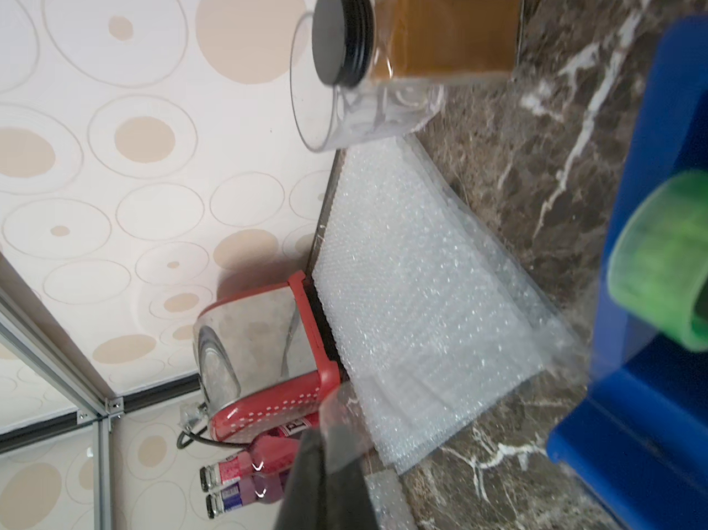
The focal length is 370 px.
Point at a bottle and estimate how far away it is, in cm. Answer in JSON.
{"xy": [256, 489], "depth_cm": 52.1}
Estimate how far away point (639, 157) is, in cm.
10.6
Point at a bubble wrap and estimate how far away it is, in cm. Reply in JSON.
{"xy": [444, 322], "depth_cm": 29.7}
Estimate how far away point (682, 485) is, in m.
0.117
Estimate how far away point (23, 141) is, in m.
0.345
